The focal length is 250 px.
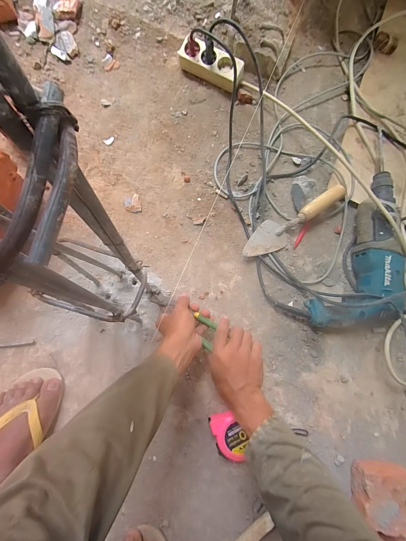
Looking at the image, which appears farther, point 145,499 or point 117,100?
point 117,100

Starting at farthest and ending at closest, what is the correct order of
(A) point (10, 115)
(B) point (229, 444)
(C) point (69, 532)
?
(B) point (229, 444), (C) point (69, 532), (A) point (10, 115)

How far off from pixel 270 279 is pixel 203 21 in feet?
2.219

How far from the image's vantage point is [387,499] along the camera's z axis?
47.2 centimetres

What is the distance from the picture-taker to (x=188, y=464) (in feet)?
1.621

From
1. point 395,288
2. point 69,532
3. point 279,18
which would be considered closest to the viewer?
point 69,532

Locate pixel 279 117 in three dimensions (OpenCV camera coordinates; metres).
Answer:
(0.192, -0.382, 0.620)

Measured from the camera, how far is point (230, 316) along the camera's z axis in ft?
1.793

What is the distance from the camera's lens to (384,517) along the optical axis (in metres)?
0.466

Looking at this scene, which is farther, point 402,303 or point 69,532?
point 402,303

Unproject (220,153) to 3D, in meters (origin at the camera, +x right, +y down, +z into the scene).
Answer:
(0.043, -0.286, 0.606)

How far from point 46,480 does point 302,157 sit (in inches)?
28.41

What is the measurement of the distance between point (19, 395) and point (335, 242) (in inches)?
28.66

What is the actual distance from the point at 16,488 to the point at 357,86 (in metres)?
0.977

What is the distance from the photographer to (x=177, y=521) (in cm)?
47.5

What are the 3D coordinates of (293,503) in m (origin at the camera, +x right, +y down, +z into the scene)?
(0.111, 0.287, 0.305)

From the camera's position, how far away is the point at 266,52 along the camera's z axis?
1.910 feet

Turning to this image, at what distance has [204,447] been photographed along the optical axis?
1.645 ft

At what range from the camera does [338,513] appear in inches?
11.23

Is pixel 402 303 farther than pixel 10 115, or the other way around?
pixel 402 303

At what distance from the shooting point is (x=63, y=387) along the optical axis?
486 mm

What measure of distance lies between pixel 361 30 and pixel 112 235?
939 mm

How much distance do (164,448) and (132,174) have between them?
59.2 centimetres
